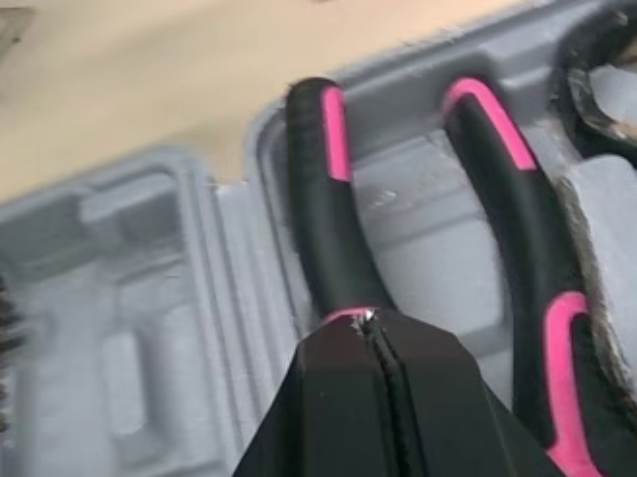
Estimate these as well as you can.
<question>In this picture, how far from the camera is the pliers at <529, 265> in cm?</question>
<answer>14.9cm.</answer>
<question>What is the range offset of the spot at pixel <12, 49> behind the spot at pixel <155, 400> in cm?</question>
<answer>10.7cm.</answer>
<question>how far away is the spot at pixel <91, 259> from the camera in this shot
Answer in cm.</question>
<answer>19.2cm.</answer>
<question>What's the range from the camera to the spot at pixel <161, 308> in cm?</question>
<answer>18.0cm.</answer>
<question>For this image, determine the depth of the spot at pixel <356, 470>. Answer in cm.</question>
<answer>6.3cm.</answer>
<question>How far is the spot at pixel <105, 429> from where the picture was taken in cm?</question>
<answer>16.6cm.</answer>
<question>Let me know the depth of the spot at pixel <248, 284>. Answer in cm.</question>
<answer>16.7cm.</answer>
